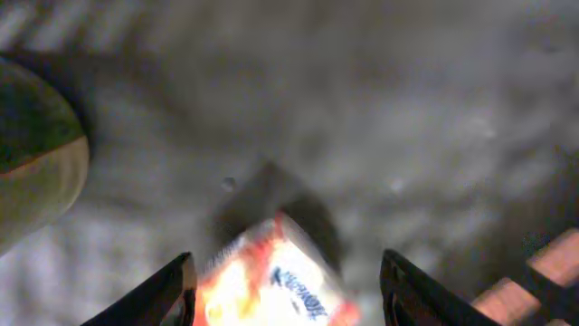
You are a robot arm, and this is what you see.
Along the hand's own axes, what displacement gets it to the orange-red packet seen at x=270, y=290 (centimeters)? 0.7 cm to the left, 2.3 cm down, 1.0 cm forward
